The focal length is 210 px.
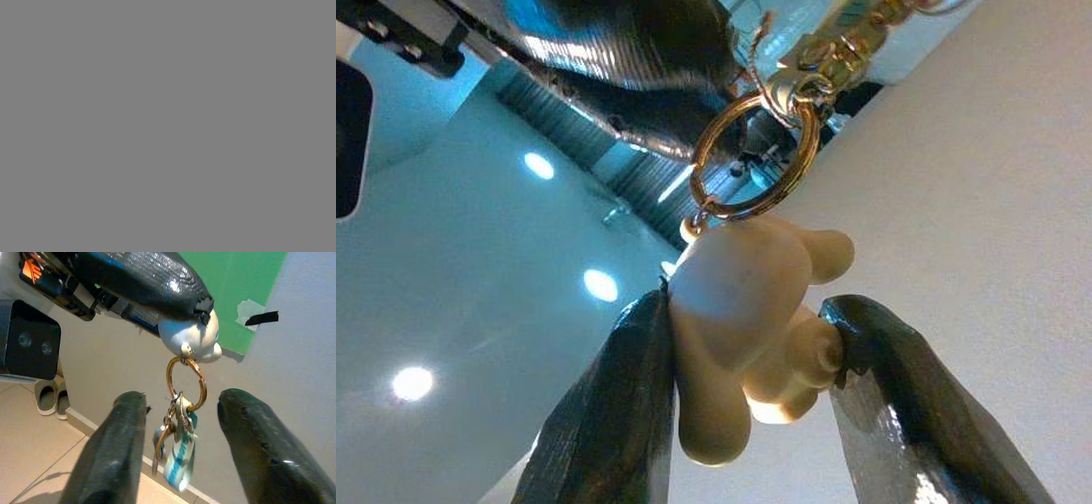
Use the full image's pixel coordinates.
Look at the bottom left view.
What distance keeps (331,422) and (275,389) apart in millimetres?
114

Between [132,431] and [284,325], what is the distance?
38.1 cm

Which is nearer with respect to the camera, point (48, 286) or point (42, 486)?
point (48, 286)

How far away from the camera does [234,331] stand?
0.412 meters

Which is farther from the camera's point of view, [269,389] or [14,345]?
[269,389]

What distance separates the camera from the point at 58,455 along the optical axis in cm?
91.3

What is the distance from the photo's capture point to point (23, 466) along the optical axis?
87.4 centimetres

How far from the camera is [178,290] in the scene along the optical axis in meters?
0.084

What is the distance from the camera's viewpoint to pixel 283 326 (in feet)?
1.204

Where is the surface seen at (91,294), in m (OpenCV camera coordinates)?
(-0.047, -0.050, 0.131)

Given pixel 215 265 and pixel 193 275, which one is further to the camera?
pixel 215 265

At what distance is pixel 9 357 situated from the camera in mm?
112

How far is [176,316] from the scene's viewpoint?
9.1cm

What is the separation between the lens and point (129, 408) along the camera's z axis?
7.7 centimetres

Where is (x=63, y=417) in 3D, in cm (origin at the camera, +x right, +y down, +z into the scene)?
(-50.7, 20.4, 105.1)

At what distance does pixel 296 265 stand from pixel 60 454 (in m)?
1.021

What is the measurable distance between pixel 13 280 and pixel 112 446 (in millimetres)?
108
